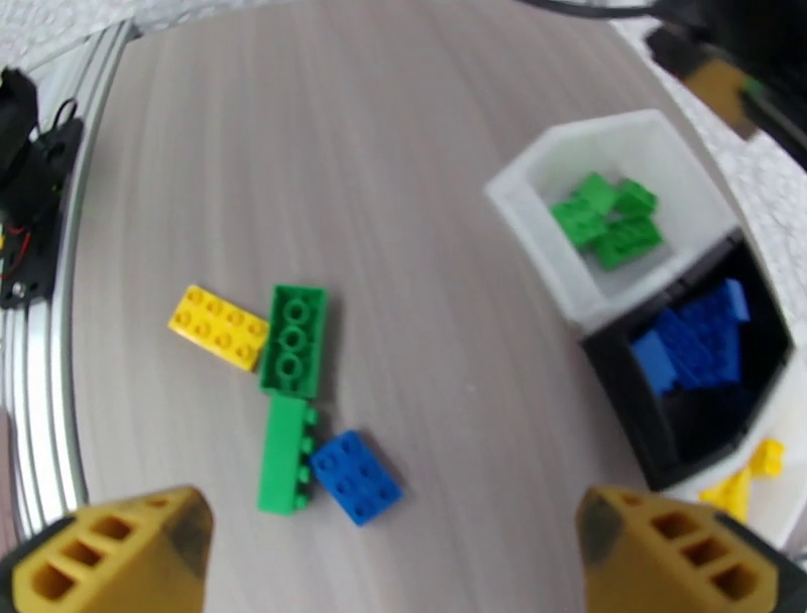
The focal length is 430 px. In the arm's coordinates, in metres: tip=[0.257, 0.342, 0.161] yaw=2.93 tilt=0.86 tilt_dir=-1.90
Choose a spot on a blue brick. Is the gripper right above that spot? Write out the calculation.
Blue brick: pixel (355, 477)
Where the gripper would land: (374, 492)
Offset right in the picture ≈ -0.010 m
Offset up in the picture ≈ 0.008 m
Picture right, in the arm's axes = (cos(yaw), sin(yaw)) = (cos(2.93), sin(2.93)) = (-0.978, 0.210)
Picture up, in the arm's axes = (-sin(yaw), cos(yaw)) = (-0.210, -0.978)
Move = offset right * picture right + offset up * picture up = -0.010 * (-0.978, 0.210) + 0.008 * (-0.210, -0.978) = (0.008, -0.010) m
Goal = tip + move = (0.257, 0.342) + (0.008, -0.010) = (0.265, 0.332) m
Distance to move = sqrt(0.008^2 + (-0.010)^2) = 0.013 m
Lined up (within 0.02 m)? 0.013 < 0.02, so yes
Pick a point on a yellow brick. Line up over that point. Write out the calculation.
Yellow brick: pixel (217, 326)
Where the gripper would land: (374, 492)
Offset right in the picture ≈ -0.098 m
Offset up in the picture ≈ 0.094 m
Picture right, in the arm's axes = (cos(yaw), sin(yaw)) = (cos(2.93), sin(2.93)) = (-0.978, 0.210)
Picture up, in the arm's axes = (-sin(yaw), cos(yaw)) = (-0.210, -0.978)
Move = offset right * picture right + offset up * picture up = -0.098 * (-0.978, 0.210) + 0.094 * (-0.210, -0.978) = (0.076, -0.113) m
Goal = tip + move = (0.257, 0.342) + (0.076, -0.113) = (0.333, 0.229) m
Distance to move = sqrt(0.076^2 + (-0.113)^2) = 0.136 m
Lined up before moving (within 0.02 m)? 0.136 >= 0.02, so no
